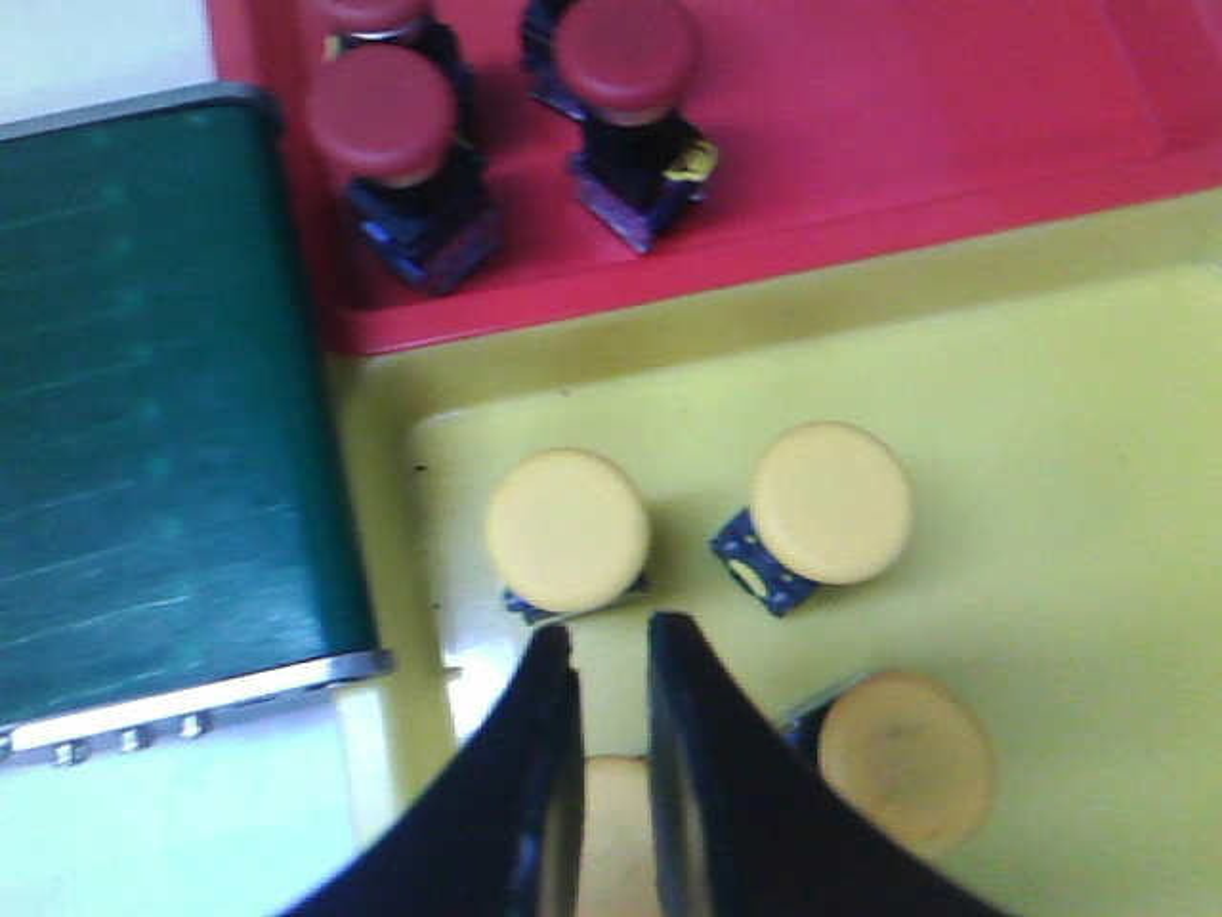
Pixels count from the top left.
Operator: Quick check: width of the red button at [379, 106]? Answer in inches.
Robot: 1.5 inches
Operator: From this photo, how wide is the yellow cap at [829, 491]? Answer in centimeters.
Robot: 3.8 centimeters
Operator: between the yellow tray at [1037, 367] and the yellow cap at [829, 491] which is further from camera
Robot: The yellow tray
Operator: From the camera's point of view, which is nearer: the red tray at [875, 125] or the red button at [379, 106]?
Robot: The red button
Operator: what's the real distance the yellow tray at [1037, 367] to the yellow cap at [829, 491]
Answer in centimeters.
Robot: 13.1 centimeters
